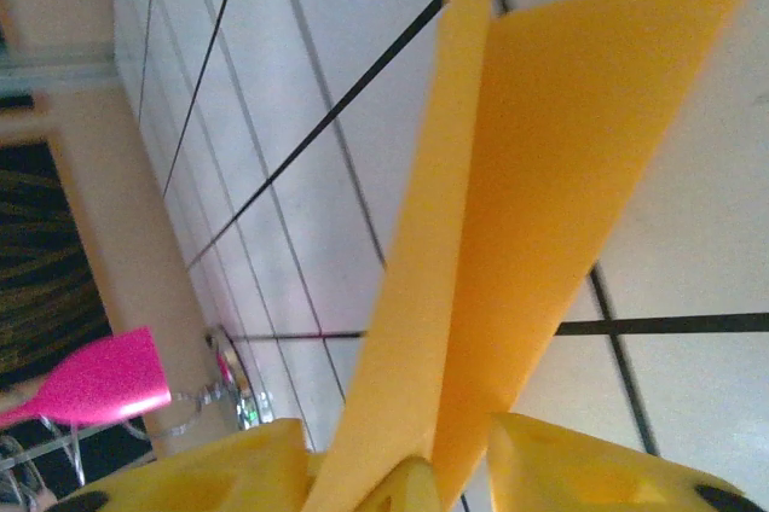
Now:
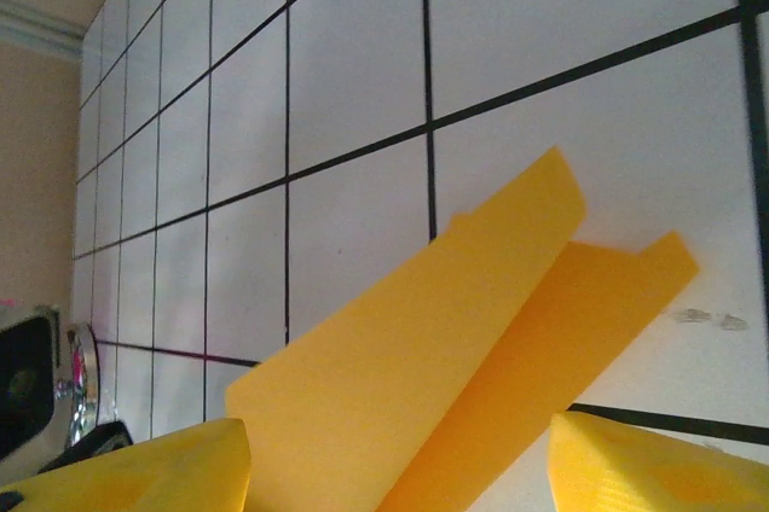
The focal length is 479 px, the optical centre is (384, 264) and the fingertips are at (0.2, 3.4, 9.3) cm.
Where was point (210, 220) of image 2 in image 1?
[277, 191]
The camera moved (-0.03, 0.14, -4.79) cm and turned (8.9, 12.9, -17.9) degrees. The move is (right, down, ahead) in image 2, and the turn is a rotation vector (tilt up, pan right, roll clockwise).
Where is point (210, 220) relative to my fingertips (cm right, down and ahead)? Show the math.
Match in image 1: (277, 191)
Lens distortion: small
Without the rotation = (277, 191) rotated by (-8.9, -12.9, 17.9) degrees = (179, 214)
Parallax in x = 179 - 210 = -31 px
Pixels from centre = 179 - 384 = -205 px
Depth = (focal length * move right - pixels from centre * move ahead) / parallax = (479 * (-0.03) - (-205) * (-4.79)) / (-31) = (-14.37 - 981.95) / (-31) = -996.32 / (-31) = 32.1 cm
Right of the camera = (x - centre x) * depth / focal length = (210 - 384) * 32.1 / 479 = -11.7 cm
Down from the camera = (y - centre y) * depth / focal length = (220 - 264) * 32.1 / 479 = -2.9 cm
Offset = (right, down, depth) - fingertips = (-11.7, -2.9, 32.1) - (0.2, 3.4, 9.3) = (-11.9, -6.3, 22.8) cm
Is that point where the fingertips would close? no
